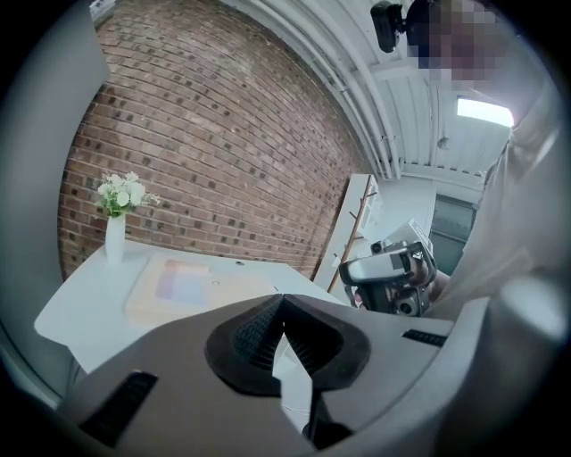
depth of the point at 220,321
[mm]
64 mm.

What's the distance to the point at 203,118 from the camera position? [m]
0.541 m.

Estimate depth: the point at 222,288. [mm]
505 mm.

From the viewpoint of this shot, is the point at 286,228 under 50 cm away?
No.

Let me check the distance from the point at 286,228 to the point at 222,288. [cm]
73.8 cm.

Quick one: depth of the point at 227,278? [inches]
23.7 in.

